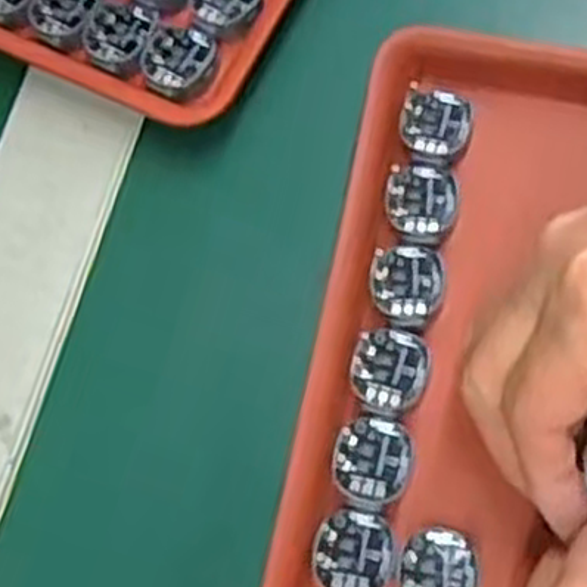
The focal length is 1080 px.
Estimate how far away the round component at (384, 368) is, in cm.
35.4
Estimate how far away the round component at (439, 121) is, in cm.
38.4
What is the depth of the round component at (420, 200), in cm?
37.4
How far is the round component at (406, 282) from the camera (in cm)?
36.2
